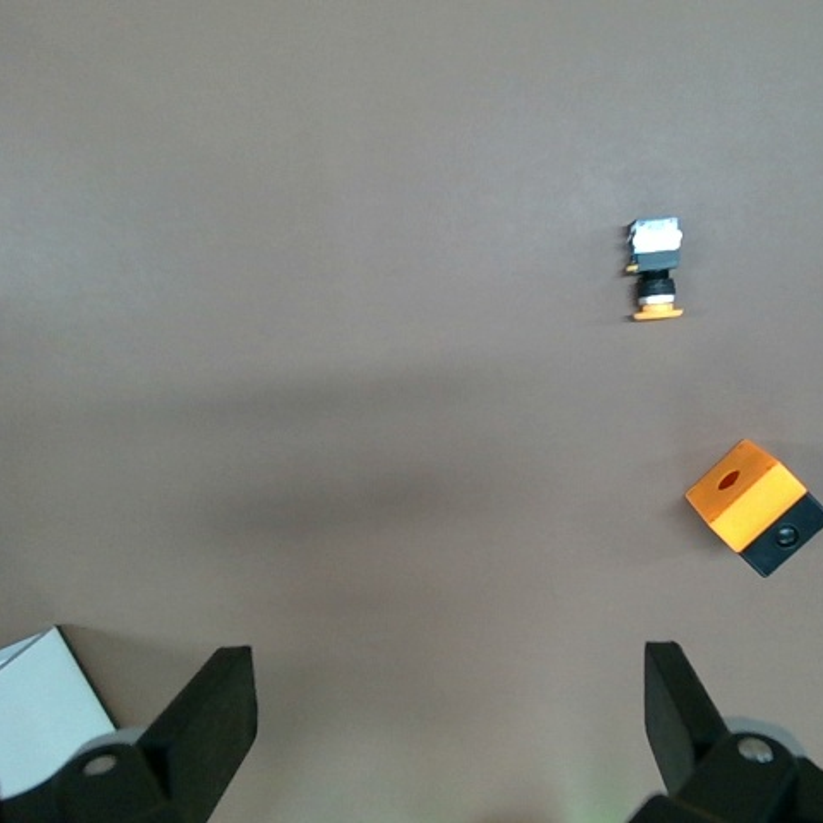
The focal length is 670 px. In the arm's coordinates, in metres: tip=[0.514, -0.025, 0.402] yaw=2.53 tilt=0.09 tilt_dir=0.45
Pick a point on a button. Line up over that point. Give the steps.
Button: at (657, 282)
Spot straight below the gripper: (496, 393)
Offset right in the picture ≈ 0.126 m
Offset up in the picture ≈ 0.091 m
Picture right, in the arm's axes = (cos(yaw), sin(yaw)) = (cos(2.53), sin(2.53)) = (-0.819, 0.574)
Picture up, in the arm's axes = (-sin(yaw), cos(yaw)) = (-0.574, -0.819)
Move = offset right * picture right + offset up * picture up = 0.126 * (-0.819, 0.574) + 0.091 * (-0.574, -0.819) = (-0.155, -0.002) m
Goal = tip + move = (0.514, -0.025) + (-0.155, -0.002) = (0.359, -0.027) m
Length of the move = sqrt((-0.155)^2 + (-0.002)^2) = 0.155 m
Lined up before moving (within 0.02 m)? 0.155 >= 0.02, so no
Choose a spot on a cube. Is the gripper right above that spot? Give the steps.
Cube: at (755, 508)
Spot straight below the gripper: (496, 393)
Offset right in the picture ≈ 0.197 m
Offset up in the picture ≈ -0.079 m
Picture right, in the arm's axes = (cos(yaw), sin(yaw)) = (cos(2.53), sin(2.53)) = (-0.819, 0.574)
Picture up, in the arm's axes = (-sin(yaw), cos(yaw)) = (-0.574, -0.819)
Move = offset right * picture right + offset up * picture up = 0.197 * (-0.819, 0.574) + (-0.079) * (-0.574, -0.819) = (-0.116, 0.178) m
Goal = tip + move = (0.514, -0.025) + (-0.116, 0.178) = (0.398, 0.153) m
Length of the move = sqrt((-0.116)^2 + 0.178^2) = 0.212 m
Lined up (within 0.02 m)? 0.212 >= 0.02, so no
